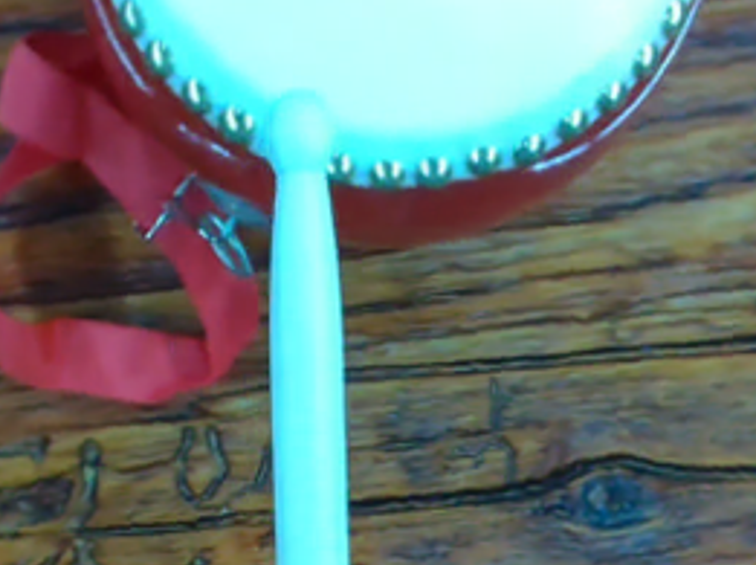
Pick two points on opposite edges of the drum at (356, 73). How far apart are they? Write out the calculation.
Real size ≈ 15.1 cm
Edges: (111, 73), (658, 73)
Size in the image = 658 − 111 = 547 px
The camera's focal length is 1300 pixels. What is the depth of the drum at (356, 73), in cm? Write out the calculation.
Distance = focal length × real size ÷ size in the image = 1300 × 15.1 ÷ 547 = 35.9 cm
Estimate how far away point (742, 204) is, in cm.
45.0
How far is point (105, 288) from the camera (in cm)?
45.6
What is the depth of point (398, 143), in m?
0.341
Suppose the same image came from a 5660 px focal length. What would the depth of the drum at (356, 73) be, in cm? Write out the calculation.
Distance = focal length × real size ÷ size in the image = 5660 × 15.1 ÷ 547 = 156.2 cm
